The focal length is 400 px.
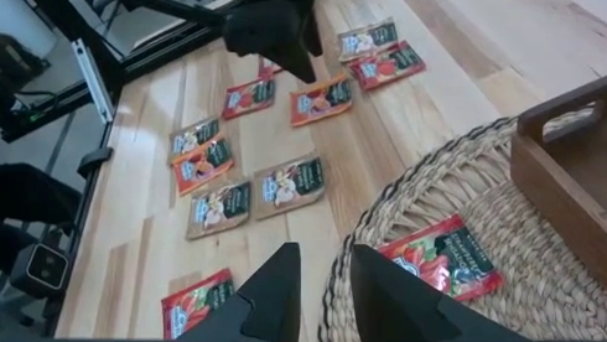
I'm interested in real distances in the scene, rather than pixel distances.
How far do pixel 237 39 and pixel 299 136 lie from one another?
5.77 inches

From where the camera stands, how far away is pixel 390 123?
1.386 ft

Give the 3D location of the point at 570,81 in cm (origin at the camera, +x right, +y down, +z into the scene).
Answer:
(24.0, -8.1, 37.3)

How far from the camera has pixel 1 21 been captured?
3563 mm

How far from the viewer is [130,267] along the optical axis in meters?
0.426

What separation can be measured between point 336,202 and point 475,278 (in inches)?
5.51

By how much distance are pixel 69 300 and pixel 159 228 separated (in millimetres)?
125

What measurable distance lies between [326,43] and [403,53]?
123 mm

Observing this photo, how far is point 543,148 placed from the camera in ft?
0.965

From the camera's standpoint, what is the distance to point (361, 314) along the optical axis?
0.094m

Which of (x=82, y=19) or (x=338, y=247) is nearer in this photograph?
(x=338, y=247)

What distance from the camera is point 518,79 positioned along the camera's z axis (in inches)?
15.65

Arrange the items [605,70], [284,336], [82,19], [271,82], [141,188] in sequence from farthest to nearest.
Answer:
[82,19] > [271,82] > [141,188] > [605,70] > [284,336]

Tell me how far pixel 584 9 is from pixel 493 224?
27.8 cm

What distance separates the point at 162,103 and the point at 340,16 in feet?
1.007

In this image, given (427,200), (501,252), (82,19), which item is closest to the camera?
(501,252)

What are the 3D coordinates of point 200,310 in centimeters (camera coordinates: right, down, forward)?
(-9.3, 12.6, 35.4)

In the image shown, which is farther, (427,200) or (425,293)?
(427,200)

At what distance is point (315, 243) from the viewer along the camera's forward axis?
14.12 inches

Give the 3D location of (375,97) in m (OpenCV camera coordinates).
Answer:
(0.081, -0.082, 0.458)

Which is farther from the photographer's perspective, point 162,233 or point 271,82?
point 271,82

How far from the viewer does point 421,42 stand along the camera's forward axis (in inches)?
19.30

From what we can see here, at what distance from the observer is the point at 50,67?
139.84 inches
